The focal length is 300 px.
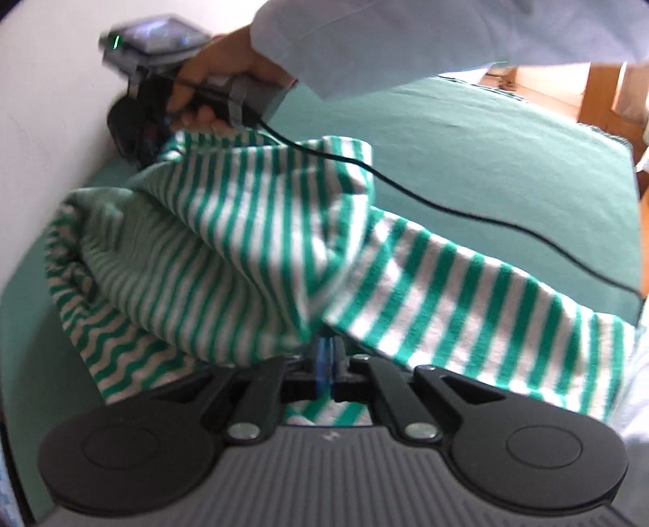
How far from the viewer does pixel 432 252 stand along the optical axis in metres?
0.196

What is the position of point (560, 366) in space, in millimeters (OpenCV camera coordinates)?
(141, 58, 140)

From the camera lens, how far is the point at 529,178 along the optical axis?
0.233m

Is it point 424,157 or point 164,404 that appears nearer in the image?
point 164,404

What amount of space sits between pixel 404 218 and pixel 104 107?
57.4cm

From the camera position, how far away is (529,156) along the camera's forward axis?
0.250 meters

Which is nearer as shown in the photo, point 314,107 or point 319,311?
point 319,311

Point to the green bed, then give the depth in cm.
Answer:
[487,170], 24.6 cm

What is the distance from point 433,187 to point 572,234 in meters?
0.131

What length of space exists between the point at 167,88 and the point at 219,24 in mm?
526

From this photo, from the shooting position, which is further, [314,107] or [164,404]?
[314,107]

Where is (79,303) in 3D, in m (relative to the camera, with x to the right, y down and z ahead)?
(-0.250, 0.030, 0.223)

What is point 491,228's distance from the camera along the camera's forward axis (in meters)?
0.209

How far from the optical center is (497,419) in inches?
2.34

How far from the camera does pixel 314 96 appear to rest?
0.382 m

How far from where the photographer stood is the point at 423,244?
0.201 meters

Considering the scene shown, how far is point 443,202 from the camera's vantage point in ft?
0.760

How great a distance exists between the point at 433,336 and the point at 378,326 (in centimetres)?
3.4
